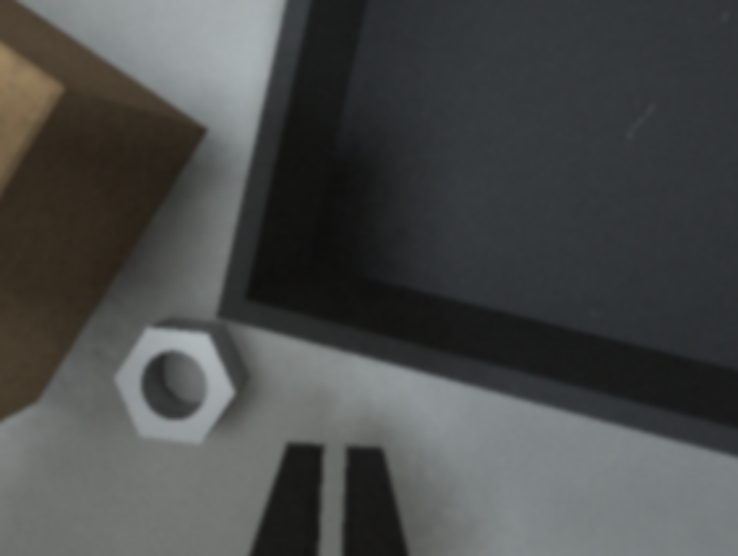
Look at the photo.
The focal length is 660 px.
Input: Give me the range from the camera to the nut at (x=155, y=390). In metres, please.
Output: Close to 0.163 m.
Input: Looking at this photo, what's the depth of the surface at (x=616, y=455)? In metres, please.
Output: Close to 0.162 m.
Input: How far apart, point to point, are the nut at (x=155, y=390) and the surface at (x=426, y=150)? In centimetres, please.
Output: Close to 8.8 cm.
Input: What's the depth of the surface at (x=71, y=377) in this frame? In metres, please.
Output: I'd say 0.172 m.
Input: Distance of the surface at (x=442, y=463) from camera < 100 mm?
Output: no
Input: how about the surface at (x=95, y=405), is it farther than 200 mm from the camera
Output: no
